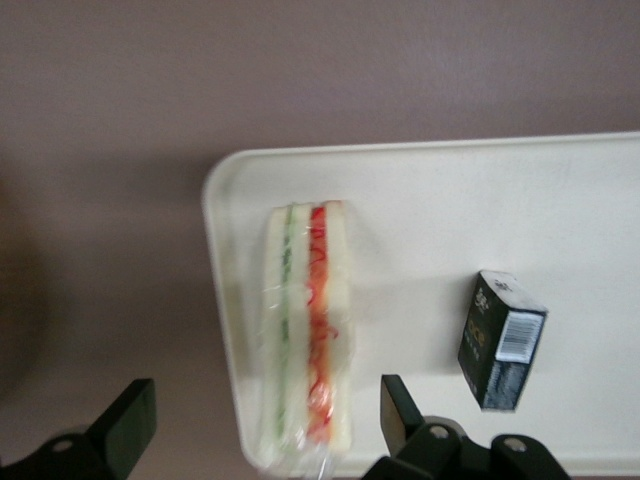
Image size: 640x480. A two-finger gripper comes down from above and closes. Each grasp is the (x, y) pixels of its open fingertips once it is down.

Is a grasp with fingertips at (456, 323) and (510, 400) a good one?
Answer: No

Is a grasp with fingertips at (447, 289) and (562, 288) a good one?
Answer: Yes

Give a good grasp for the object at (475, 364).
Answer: [[441, 315], [550, 339]]

